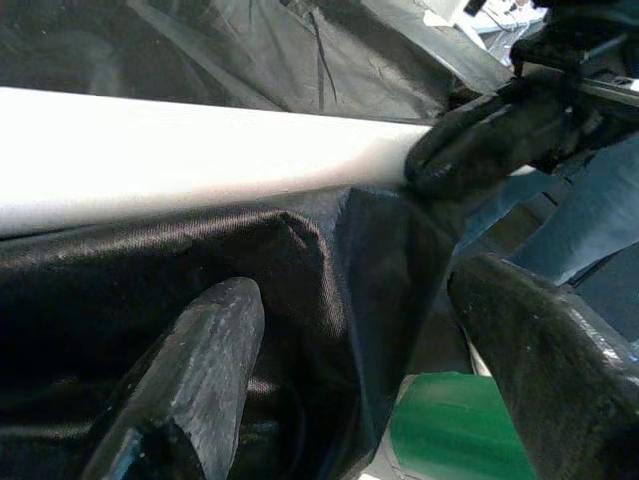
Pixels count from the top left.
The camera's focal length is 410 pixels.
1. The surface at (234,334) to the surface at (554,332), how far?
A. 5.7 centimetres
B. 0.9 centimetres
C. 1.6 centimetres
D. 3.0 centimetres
A
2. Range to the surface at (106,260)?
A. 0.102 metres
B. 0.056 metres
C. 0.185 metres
A
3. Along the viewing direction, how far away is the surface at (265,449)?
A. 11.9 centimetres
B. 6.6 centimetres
A
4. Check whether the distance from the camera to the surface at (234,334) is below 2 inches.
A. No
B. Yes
A
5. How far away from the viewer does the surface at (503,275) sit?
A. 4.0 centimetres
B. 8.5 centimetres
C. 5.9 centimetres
B
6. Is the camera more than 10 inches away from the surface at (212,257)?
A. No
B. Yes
A
